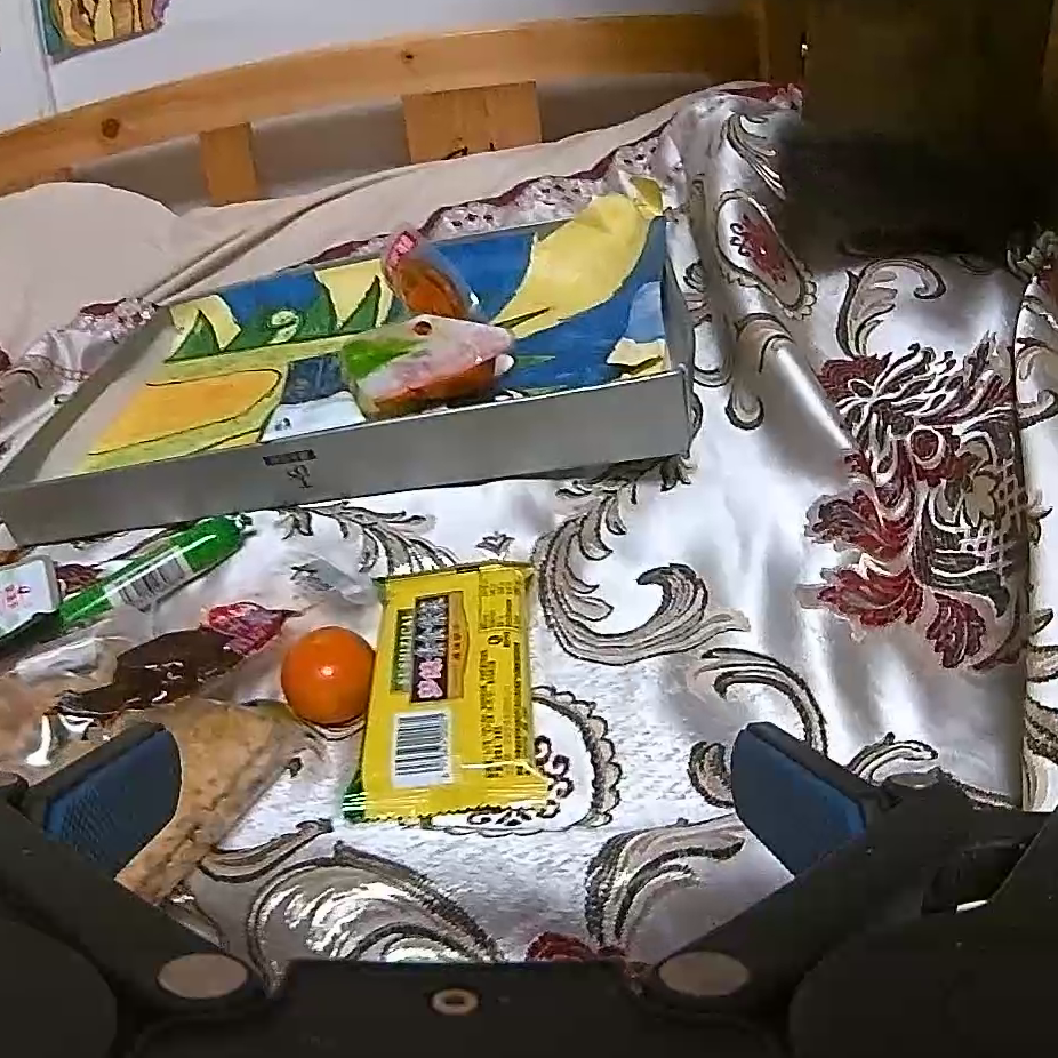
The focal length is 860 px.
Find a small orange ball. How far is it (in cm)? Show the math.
Pixel: (328, 673)
Edges: (317, 727), (334, 626)
Span in pixels = sqrt((334 - 317)**2 + (727 - 626)**2) = 102 px
Real span ~ 3.5 cm
Distance = focal length * real span / span in pixels = 860 * 3.5 / 102 = 29.5 cm
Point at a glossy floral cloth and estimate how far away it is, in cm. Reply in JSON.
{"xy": [960, 536], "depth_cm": 27.0}
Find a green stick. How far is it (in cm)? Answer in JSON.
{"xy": [154, 576], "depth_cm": 32.9}
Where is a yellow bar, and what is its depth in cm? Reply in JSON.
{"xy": [451, 690], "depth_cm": 26.5}
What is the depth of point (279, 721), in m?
0.275
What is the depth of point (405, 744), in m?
0.250
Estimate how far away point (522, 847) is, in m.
0.213
